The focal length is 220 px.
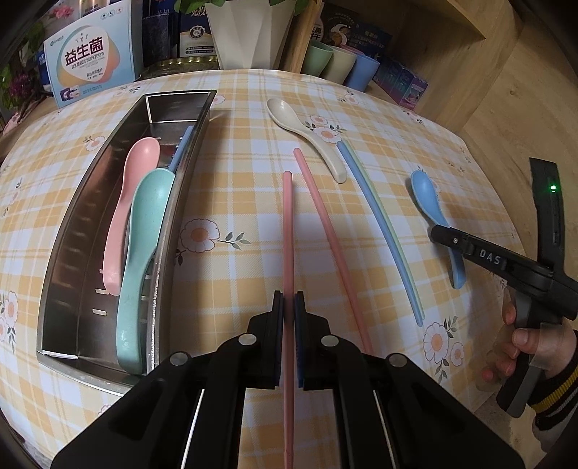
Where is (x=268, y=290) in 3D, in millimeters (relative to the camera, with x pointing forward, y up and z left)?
(152, -36, 13)

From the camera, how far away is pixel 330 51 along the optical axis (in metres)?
0.322

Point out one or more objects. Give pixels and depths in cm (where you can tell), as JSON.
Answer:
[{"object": "cream spoon", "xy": [307, 133], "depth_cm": 22.7}, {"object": "pink spoon", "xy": [126, 201], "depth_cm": 14.0}, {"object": "green spoon", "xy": [144, 252], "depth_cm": 12.5}, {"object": "steel tray", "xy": [72, 231]}, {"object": "pink chopstick", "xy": [288, 231], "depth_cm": 17.5}]

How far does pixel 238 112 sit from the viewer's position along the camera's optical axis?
256mm

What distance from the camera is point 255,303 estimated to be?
5.74 inches

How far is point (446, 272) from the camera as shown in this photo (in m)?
0.199

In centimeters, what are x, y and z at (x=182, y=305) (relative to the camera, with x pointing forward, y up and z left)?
(13.3, -4.4, 7.1)

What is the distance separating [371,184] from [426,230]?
0.084 m

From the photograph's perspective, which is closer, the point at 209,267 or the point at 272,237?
the point at 209,267

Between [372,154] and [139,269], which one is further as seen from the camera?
[372,154]

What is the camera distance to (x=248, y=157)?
21.3cm

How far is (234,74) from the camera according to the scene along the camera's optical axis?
311mm

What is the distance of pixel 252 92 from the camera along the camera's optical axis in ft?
0.964

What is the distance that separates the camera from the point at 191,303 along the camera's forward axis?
5.33 inches

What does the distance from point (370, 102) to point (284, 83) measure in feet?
0.628

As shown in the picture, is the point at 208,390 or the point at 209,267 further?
the point at 209,267

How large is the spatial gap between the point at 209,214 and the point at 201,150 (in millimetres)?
85

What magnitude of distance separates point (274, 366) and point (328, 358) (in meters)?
0.020
